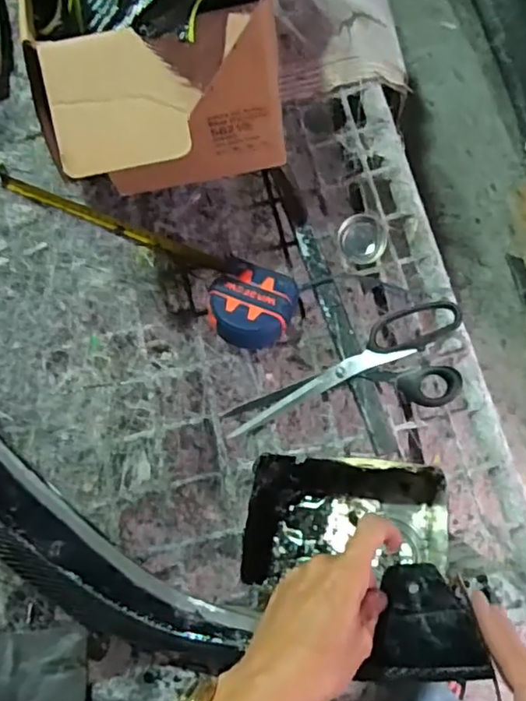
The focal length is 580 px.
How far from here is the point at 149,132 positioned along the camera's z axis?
0.442 metres

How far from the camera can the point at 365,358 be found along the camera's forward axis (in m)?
0.549

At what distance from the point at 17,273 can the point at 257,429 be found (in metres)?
0.311

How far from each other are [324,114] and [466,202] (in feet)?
3.047

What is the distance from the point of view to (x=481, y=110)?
1513mm

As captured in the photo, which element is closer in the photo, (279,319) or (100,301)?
(279,319)

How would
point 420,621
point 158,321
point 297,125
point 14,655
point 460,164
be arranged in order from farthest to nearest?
point 460,164, point 297,125, point 158,321, point 14,655, point 420,621

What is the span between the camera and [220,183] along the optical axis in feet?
2.163

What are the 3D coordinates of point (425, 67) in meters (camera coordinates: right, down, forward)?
(0.451, -0.780, 1.623)

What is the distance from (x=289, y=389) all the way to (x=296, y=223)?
0.582ft

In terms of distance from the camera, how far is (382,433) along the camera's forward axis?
53.1 centimetres

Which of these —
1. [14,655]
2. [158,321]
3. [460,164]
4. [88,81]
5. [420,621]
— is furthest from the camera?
[460,164]

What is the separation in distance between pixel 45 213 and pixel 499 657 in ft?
1.948

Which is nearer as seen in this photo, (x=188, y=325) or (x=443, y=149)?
(x=188, y=325)

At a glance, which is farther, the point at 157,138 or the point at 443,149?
the point at 443,149

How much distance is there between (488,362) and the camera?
1397 mm

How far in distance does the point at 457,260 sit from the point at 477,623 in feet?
3.948

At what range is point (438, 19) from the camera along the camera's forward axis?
1601 millimetres

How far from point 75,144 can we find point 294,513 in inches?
13.88

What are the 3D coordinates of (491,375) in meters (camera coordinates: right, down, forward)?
(0.552, 0.060, 1.388)

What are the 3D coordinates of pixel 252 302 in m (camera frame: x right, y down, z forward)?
(-0.009, -0.045, 0.552)

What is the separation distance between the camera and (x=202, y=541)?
534 mm

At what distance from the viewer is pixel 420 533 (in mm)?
506
